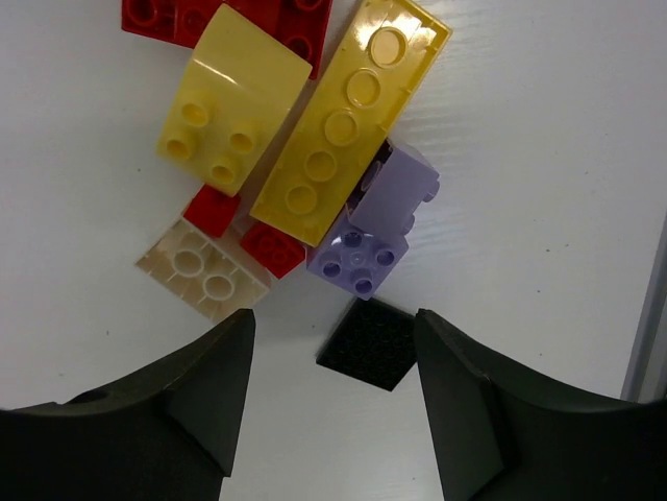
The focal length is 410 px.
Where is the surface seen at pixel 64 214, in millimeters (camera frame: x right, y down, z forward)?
(-118, -18, 173)

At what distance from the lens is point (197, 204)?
0.152 metres

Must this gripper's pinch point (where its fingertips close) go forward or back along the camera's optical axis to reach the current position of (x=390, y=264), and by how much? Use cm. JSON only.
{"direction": "forward", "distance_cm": 2.0}

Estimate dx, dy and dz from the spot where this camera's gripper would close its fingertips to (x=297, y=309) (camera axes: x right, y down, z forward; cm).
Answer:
(-1.9, 0.5, 5.5)

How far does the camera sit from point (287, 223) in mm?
168

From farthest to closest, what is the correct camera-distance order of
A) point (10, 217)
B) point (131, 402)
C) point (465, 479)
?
point (10, 217)
point (465, 479)
point (131, 402)

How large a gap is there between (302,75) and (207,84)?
1.14 inches

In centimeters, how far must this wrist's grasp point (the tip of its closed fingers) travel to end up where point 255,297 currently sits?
4.1

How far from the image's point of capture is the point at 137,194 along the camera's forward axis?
17.1cm

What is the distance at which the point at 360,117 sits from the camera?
0.497ft

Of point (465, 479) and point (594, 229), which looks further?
point (594, 229)

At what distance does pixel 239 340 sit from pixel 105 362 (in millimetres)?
131

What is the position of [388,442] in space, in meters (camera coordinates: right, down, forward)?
(0.029, 0.116, 0.255)

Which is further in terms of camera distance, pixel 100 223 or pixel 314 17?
pixel 100 223

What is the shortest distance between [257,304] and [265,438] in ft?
0.324

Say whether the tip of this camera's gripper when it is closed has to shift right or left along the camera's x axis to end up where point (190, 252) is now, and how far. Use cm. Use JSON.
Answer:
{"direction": "left", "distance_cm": 5.7}

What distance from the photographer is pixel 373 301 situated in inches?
7.91

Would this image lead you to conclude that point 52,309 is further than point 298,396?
No

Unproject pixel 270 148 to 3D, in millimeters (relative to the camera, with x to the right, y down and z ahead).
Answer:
(-29, -43, 165)

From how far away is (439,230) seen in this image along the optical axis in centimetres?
18.7

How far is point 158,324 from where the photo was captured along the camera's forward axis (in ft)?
0.664

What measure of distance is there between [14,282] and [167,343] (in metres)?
0.073

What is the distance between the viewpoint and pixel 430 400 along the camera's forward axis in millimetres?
124

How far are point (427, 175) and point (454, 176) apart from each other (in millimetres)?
37

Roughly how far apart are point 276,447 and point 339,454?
0.131 ft

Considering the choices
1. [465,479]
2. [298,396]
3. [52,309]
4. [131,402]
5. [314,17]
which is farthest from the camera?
[298,396]

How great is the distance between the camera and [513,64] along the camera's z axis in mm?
156
